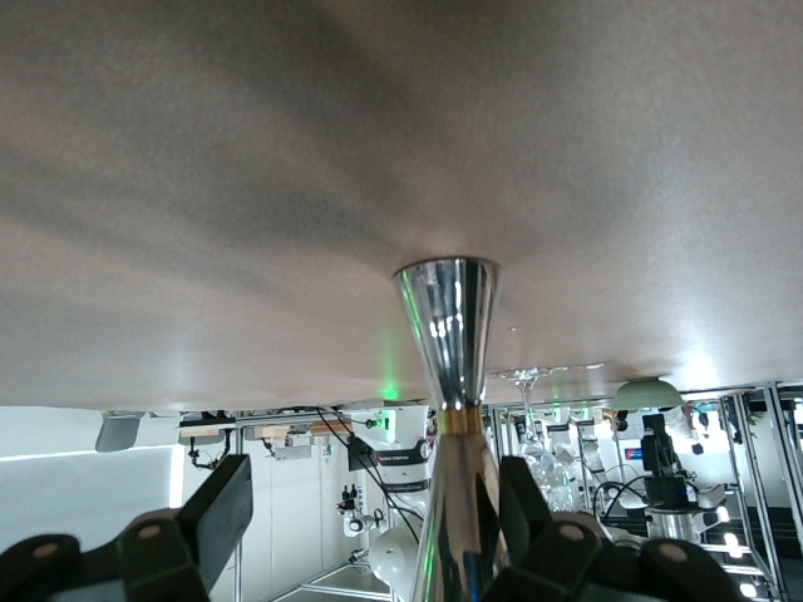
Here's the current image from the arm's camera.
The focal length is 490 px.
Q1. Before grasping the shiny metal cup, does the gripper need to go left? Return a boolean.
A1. False

